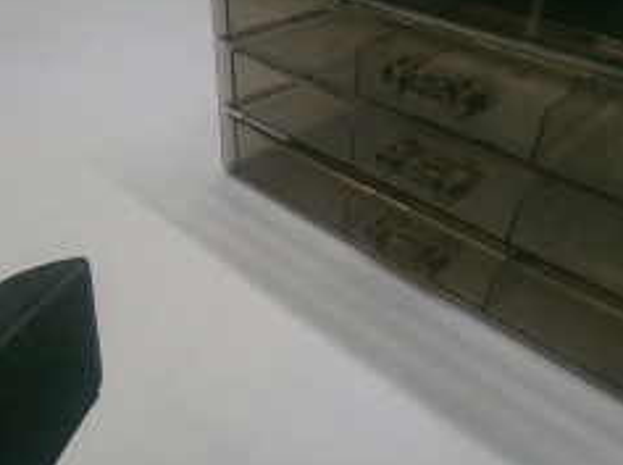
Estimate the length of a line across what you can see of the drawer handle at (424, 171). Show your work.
Physical size ≈ 3.5 cm
Endpoints: (378, 152), (468, 189)
Size in the image = sqrt((468 - 378)^2 + (189 - 152)^2) = 97 px
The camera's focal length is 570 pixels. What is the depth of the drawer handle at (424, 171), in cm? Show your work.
Distance = focal length * physical size / size in the image = 570 * 3.5 / 97 = 20.6 cm
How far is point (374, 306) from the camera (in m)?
0.226
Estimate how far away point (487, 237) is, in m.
0.202
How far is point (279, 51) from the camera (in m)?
0.235
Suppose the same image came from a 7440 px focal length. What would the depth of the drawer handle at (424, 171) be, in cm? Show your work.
Distance = focal length * physical size / size in the image = 7440 * 3.5 / 97 = 268.5 cm
